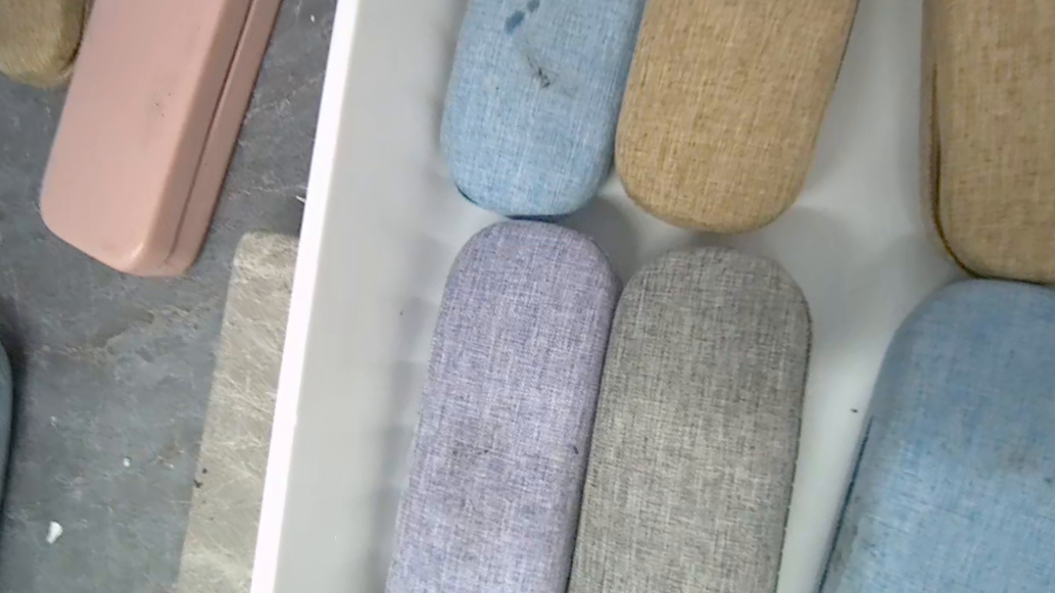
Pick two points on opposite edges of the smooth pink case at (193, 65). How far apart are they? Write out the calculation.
Actual size ~ 7.3 cm
Edge pixels: (85, 33), (253, 84)
Size in the image = sqrt((253 - 85)**2 + (84 - 33)**2) = 176 px
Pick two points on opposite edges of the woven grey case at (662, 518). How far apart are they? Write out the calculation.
Actual size ~ 5.8 cm
Edge pixels: (582, 506), (782, 537)
Size in the image = sqrt((782 - 582)**2 + (537 - 506)**2) = 202 px
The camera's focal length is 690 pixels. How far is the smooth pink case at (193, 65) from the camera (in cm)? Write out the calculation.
Depth = focal length * actual size / size in the image = 690 * 7.3 / 176 = 28.6 cm
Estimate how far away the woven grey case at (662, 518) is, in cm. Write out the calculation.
Depth = focal length * actual size / size in the image = 690 * 5.8 / 202 = 19.8 cm
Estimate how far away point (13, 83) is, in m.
0.35
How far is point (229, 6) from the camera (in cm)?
27.2
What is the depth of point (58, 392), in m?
0.33
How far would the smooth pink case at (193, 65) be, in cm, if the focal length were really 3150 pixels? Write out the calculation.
Depth = focal length * actual size / size in the image = 3150 * 7.3 / 176 = 130.7 cm
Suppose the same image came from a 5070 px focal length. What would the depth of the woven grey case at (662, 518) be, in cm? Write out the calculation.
Depth = focal length * actual size / size in the image = 5070 * 5.8 / 202 = 145.6 cm
